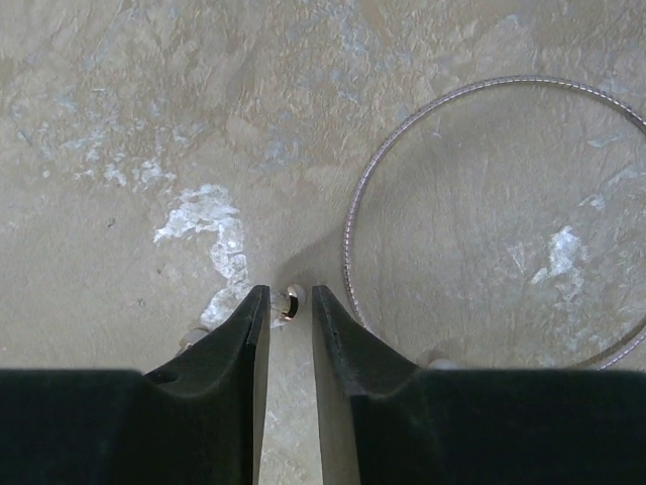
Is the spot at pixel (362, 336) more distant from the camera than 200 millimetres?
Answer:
no
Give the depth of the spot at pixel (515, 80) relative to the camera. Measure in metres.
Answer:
approximately 0.141 metres
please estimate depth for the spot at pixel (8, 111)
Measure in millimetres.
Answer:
approximately 156 millimetres
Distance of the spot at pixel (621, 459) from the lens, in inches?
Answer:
approximately 1.2 inches
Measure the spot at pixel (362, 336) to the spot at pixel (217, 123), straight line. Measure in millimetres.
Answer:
approximately 94 millimetres
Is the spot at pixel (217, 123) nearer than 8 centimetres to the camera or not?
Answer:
no
